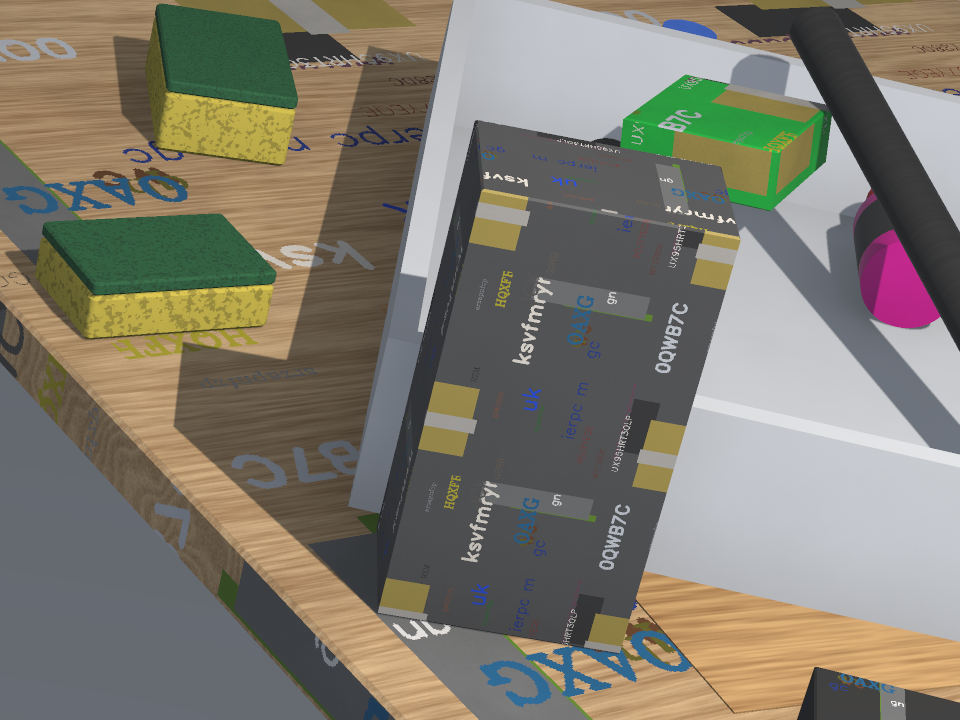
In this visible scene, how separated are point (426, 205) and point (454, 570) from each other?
0.670ft

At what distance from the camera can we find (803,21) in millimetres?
1386

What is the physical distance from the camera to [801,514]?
3.675ft

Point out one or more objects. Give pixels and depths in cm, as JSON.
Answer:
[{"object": "box", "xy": [552, 386], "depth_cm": 102.6}]

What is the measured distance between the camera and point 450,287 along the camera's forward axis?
1.026 meters

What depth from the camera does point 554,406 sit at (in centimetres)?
102.9

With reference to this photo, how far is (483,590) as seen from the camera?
3.491 ft

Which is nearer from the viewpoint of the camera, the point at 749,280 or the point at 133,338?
the point at 133,338

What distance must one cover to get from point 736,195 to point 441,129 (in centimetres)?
14.3

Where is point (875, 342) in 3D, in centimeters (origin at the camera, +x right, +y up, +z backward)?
(18.4, 0.8, -136.0)

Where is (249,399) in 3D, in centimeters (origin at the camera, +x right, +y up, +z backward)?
(-9.3, -1.6, -118.7)

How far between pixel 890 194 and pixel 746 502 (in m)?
0.242

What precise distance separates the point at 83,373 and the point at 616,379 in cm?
25.6

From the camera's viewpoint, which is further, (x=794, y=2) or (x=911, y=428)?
(x=794, y=2)

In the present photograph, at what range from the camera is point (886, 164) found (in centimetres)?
131.6

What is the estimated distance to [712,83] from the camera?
4.566 feet

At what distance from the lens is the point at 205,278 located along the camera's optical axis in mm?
1214

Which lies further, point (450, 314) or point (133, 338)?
point (133, 338)
